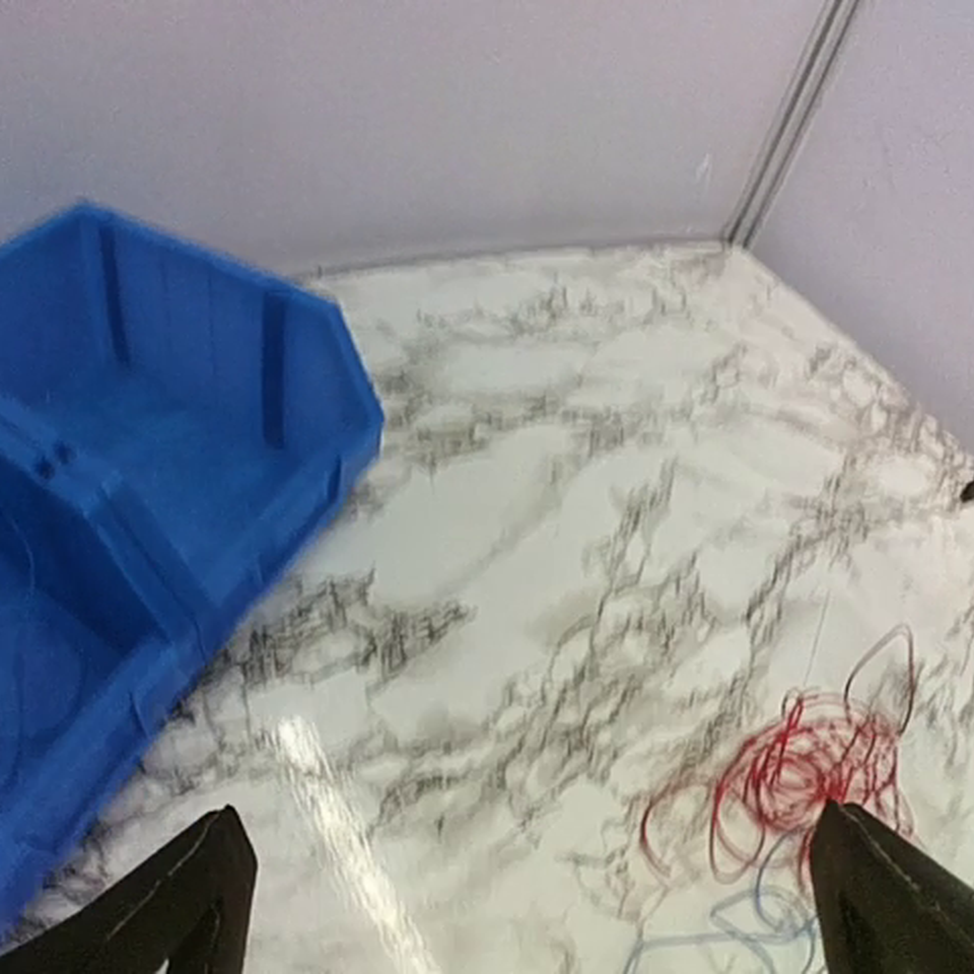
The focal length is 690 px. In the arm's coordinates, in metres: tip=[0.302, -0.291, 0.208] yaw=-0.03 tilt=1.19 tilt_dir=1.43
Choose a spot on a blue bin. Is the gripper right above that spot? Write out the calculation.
Blue bin: at (118, 421)
Where the gripper would land: (407, 952)
Gap right in the picture ≈ -0.210 m
Gap up in the picture ≈ 0.265 m
Picture right, in the arm's axes = (cos(yaw), sin(yaw)) = (cos(-0.03), sin(-0.03)) = (1.000, -0.030)
Picture up, in the arm's axes = (-sin(yaw), cos(yaw)) = (0.030, 1.000)
Move = gap right · picture right + gap up · picture up = -0.210 · (1.000, -0.030) + 0.265 · (0.030, 1.000) = (-0.202, 0.271) m
New position = tip + move = (0.302, -0.291) + (-0.202, 0.271) = (0.100, -0.020) m
Length of the move = √((-0.202)² + 0.271²) = 0.338 m
Lined up (within 0.02 m)? 0.338 ≥ 0.02, so no
